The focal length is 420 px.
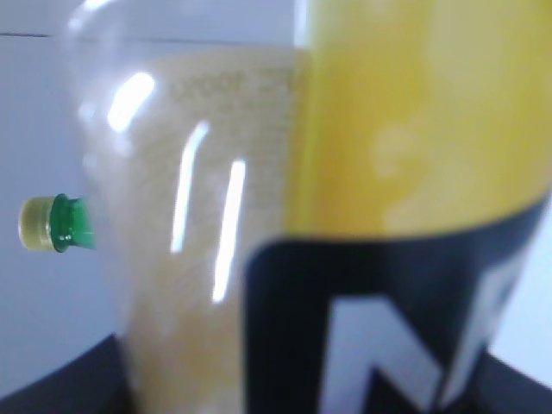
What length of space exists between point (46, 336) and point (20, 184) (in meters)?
0.117

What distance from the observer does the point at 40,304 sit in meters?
0.326

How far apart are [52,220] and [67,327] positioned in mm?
136

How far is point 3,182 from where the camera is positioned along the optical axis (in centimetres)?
30.5

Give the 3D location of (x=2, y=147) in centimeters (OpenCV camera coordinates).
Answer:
(-19.3, -3.3, 29.8)

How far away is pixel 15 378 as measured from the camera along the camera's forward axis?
0.307 meters

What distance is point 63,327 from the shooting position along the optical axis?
0.325 m

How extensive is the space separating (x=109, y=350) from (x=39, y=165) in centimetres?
25.9

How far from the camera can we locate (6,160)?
0.983ft

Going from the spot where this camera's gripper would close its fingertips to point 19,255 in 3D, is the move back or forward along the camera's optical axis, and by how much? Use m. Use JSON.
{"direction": "forward", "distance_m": 0.210}

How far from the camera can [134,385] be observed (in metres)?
0.071

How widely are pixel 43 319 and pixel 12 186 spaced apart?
103 millimetres

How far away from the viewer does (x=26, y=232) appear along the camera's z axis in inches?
8.79

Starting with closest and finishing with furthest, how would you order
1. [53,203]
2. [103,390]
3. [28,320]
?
[103,390] < [53,203] < [28,320]

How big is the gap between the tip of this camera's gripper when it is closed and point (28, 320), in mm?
287

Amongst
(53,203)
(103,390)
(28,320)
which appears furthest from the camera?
(28,320)

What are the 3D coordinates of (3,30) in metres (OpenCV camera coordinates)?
(-0.189, -0.113, 0.292)

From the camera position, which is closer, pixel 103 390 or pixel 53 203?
pixel 103 390

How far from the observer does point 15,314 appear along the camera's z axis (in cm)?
32.4

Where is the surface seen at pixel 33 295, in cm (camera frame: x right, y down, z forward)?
(-18.8, 7.7, 32.7)

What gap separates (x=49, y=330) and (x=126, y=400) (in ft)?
1.003

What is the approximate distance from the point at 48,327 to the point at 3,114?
0.523 ft

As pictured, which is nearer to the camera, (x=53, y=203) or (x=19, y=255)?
(x=53, y=203)

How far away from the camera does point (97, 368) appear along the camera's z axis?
0.073 m

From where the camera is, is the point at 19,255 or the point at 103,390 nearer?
the point at 103,390

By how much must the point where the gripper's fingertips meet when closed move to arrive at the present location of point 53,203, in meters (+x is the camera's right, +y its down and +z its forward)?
(-0.126, -0.028, 0.114)
